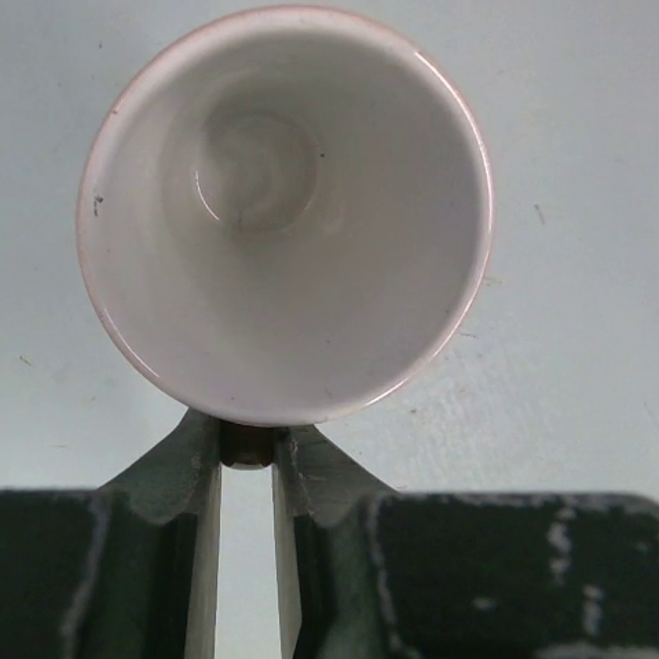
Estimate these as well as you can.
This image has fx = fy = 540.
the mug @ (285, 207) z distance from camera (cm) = 17
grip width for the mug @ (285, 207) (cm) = 7
